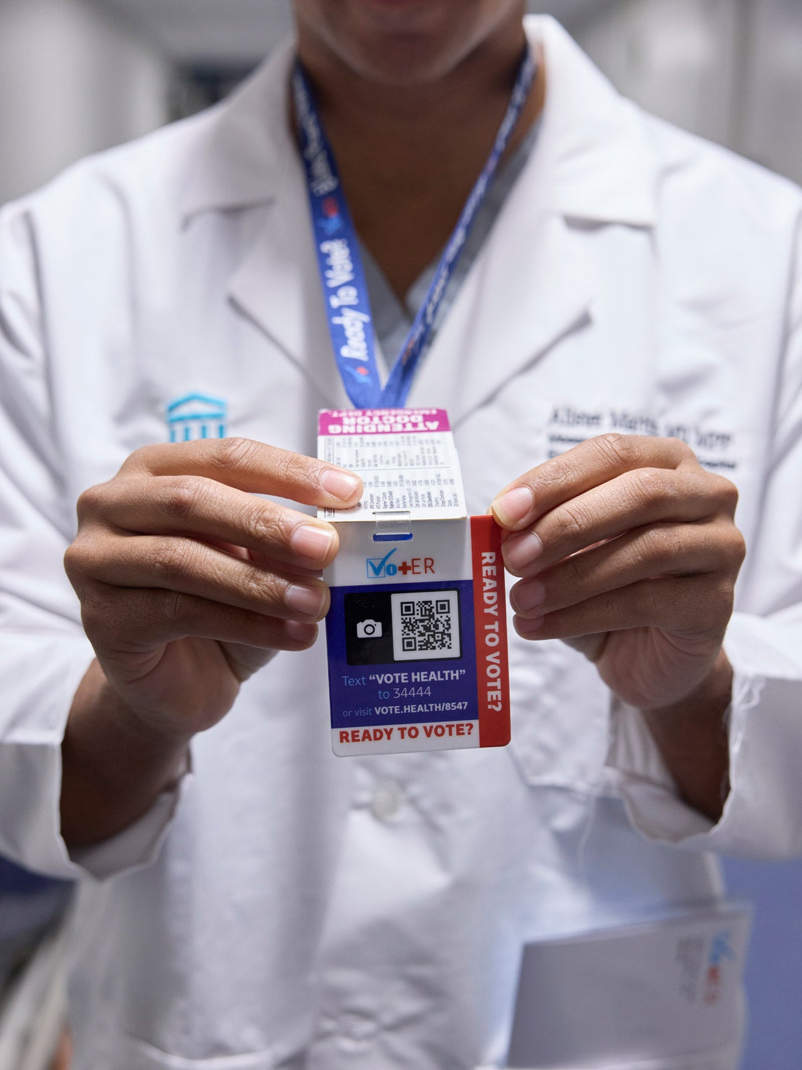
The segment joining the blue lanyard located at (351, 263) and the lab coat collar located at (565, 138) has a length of 17 cm.
